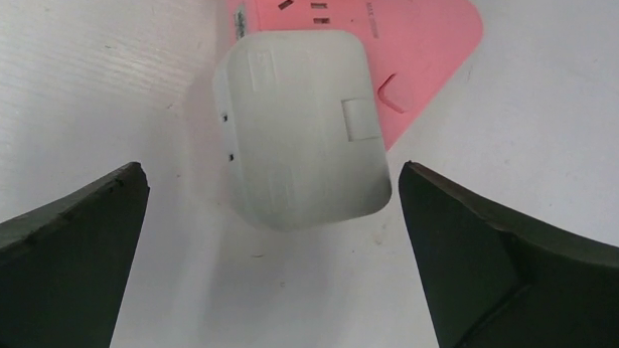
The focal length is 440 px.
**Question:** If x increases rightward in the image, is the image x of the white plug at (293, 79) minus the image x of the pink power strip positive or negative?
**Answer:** negative

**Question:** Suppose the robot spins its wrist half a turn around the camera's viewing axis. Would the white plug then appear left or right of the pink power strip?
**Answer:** right

